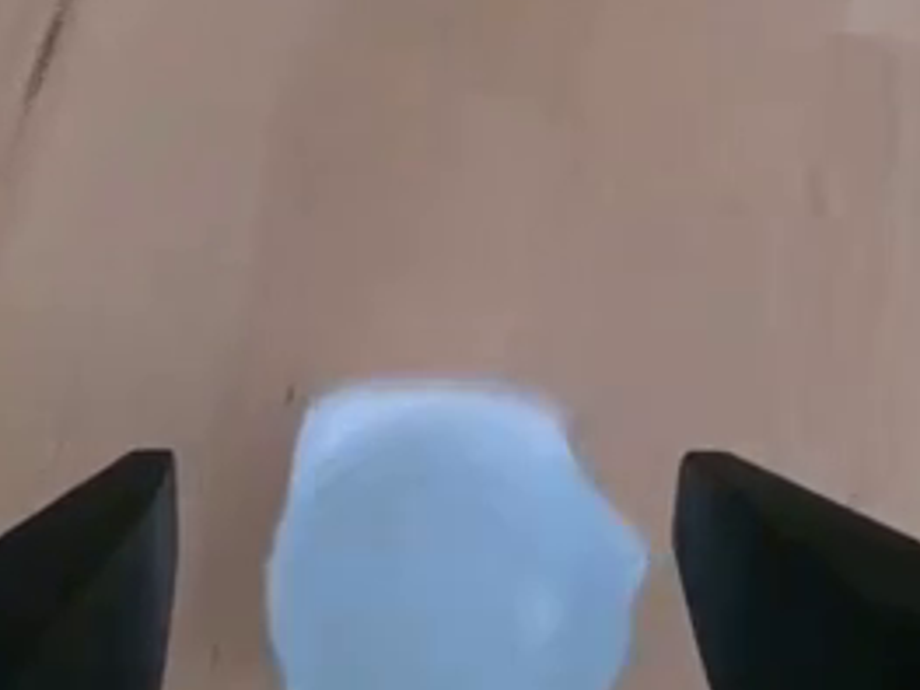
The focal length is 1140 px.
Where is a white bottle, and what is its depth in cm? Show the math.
Position in the image: (460, 558)
Opposite edges: (272, 566), (630, 602)
Span in pixels = √((630 - 272)² + (602 - 566)²) = 360 px
Physical span ≈ 3.8 cm
Distance = focal length × physical span / span in pixels = 1140 × 3.8 / 360 = 12.0 cm
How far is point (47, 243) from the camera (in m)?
0.211
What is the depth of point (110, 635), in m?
0.085
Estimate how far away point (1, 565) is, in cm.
8.4
